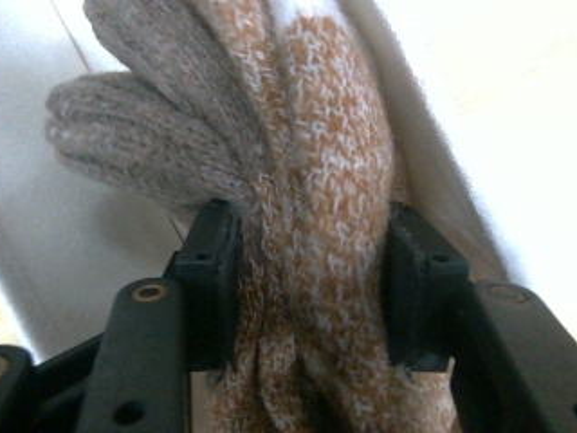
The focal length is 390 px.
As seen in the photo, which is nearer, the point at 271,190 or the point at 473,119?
the point at 271,190

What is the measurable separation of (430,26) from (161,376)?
0.168 meters

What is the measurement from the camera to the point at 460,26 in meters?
0.163

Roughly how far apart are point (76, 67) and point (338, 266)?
164 millimetres

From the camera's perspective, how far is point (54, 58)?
0.176m

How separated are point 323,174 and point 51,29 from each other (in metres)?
0.169

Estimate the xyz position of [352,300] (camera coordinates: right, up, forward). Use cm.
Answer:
(1.4, -1.8, 8.7)

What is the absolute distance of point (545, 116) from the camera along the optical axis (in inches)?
6.52

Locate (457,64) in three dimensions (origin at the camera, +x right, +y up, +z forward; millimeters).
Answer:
(70, 63, 165)

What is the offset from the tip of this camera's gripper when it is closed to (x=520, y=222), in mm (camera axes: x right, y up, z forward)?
(96, 5, 59)

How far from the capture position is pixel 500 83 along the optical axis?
165mm

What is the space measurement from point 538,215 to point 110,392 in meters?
0.179

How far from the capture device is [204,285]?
0.252ft

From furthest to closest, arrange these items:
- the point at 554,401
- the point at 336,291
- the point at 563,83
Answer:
1. the point at 563,83
2. the point at 336,291
3. the point at 554,401

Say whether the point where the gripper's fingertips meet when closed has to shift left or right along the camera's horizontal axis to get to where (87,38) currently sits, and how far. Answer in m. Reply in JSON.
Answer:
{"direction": "left", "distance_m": 0.097}

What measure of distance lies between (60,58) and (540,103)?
0.212 metres

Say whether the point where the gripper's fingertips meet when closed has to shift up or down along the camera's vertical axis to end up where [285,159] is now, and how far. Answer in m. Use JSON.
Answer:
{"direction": "up", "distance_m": 0.020}

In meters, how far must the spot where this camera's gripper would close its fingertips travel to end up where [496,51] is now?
0.121

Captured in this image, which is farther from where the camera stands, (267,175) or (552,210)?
(552,210)

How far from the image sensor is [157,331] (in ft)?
0.205

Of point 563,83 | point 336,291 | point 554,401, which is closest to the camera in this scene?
point 554,401

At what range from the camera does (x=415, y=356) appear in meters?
0.082

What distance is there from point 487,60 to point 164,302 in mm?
162

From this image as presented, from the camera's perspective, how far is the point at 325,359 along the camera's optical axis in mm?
89

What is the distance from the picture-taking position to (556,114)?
0.165 metres

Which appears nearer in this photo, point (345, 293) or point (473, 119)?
point (345, 293)

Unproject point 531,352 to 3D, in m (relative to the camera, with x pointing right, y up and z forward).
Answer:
(0.035, -0.020, 0.059)
